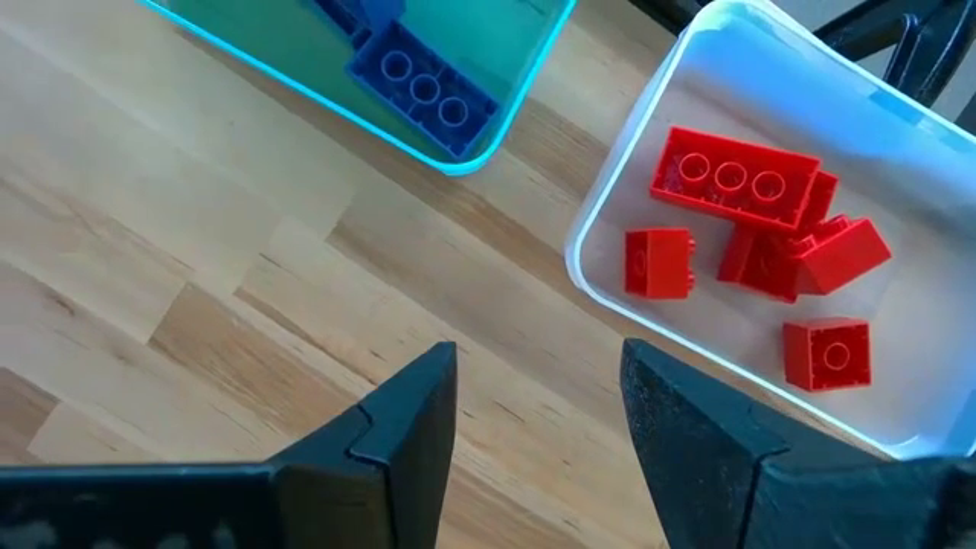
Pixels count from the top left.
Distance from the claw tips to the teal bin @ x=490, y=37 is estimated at 19.4 centimetres.
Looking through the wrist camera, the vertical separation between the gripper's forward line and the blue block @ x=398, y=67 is 6.6 centimetres up.
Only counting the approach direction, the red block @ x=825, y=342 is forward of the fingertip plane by 12.3 centimetres.
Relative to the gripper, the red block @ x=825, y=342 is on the right.
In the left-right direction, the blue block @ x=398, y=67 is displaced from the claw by 5.6 centimetres to the left.
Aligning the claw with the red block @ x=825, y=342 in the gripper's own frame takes 15.3 centimetres to the right and 6.2 centimetres down.
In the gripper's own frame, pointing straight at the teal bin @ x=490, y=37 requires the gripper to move up.
